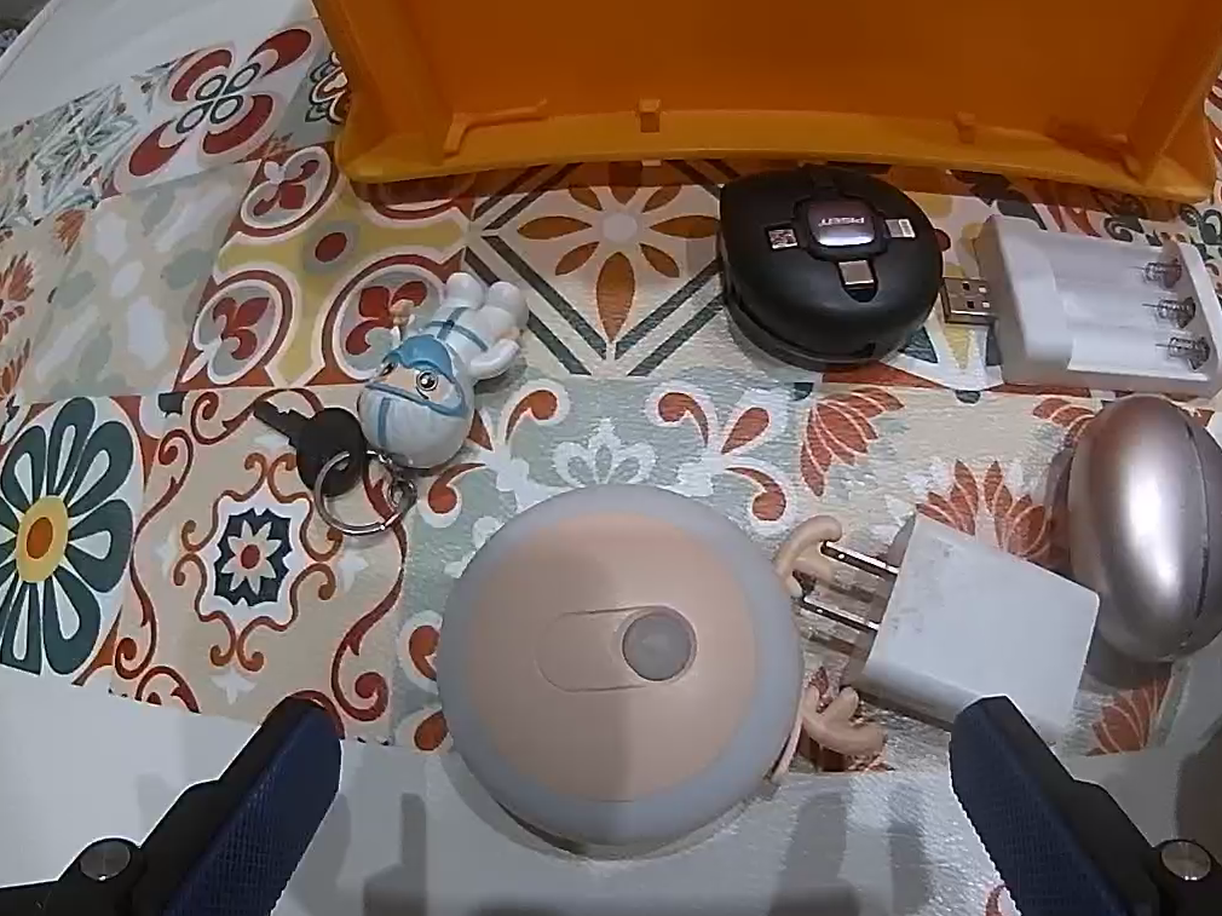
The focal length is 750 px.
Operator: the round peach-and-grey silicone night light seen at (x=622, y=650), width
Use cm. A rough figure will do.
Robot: 7 cm
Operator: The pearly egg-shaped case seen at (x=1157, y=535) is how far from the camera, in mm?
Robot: 132 mm
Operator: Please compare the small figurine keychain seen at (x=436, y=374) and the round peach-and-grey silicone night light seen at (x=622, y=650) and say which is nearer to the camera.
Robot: the round peach-and-grey silicone night light
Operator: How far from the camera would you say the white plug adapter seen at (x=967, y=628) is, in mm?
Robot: 134 mm
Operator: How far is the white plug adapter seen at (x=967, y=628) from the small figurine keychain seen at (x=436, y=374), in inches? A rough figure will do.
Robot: 5 in
